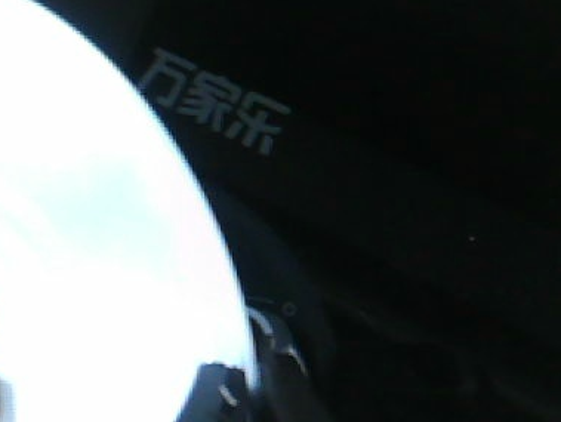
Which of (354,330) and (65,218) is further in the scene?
(354,330)

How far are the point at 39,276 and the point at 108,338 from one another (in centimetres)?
2.0

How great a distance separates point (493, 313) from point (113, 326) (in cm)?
9.6

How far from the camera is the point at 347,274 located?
18.9 centimetres

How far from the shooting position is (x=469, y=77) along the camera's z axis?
0.193m

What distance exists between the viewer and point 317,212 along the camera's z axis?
0.193m

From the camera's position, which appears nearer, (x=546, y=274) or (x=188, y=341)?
(x=188, y=341)

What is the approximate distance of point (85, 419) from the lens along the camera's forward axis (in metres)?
0.137

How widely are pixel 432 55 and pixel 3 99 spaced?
11.3 cm

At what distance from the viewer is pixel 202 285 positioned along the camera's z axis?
120 millimetres

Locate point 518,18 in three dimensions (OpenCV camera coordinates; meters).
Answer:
(0.061, -0.050, 0.194)

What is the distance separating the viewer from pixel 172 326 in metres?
0.126

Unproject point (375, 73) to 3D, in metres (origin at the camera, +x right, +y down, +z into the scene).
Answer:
(0.025, -0.037, 0.198)

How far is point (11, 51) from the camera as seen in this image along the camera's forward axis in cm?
12.6

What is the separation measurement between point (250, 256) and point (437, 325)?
50 mm

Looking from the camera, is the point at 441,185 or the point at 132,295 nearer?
the point at 132,295

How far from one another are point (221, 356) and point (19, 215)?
52 millimetres

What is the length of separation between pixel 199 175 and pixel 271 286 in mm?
38

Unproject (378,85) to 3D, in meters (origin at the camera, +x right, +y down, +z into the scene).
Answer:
(0.026, -0.034, 0.197)

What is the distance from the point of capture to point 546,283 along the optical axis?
0.593 feet

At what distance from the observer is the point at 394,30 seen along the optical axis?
0.652 feet
